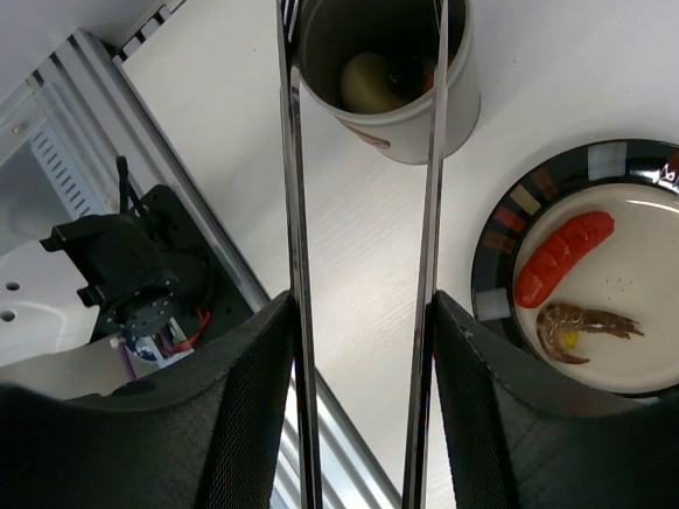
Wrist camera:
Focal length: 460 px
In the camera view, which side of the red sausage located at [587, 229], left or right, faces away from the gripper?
right
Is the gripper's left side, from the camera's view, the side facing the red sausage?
no
